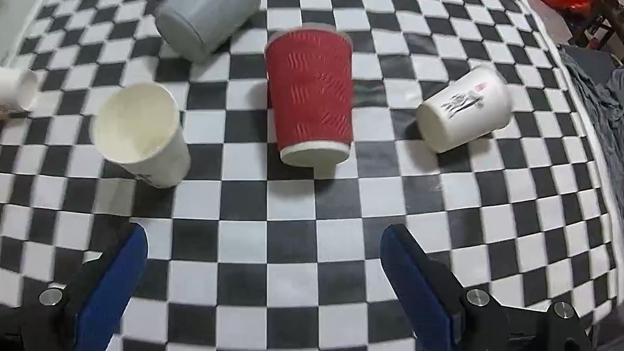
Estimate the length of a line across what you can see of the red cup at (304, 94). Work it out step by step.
True size ≈ 7.3 cm
Endpoints: (270, 95), (352, 94)
Size in pixels = sqrt((352 - 270)^2 + (95 - 94)^2) = 82 px
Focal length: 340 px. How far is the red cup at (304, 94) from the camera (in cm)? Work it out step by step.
Distance from the camera = focal length * true size / size in pixels = 340 * 7.3 / 82 = 30.3 cm
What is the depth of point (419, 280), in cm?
8.9
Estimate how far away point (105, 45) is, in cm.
41.6
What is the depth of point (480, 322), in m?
0.065
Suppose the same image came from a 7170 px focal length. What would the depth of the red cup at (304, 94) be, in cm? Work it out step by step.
Distance from the camera = focal length * true size / size in pixels = 7170 * 7.3 / 82 = 638.3 cm
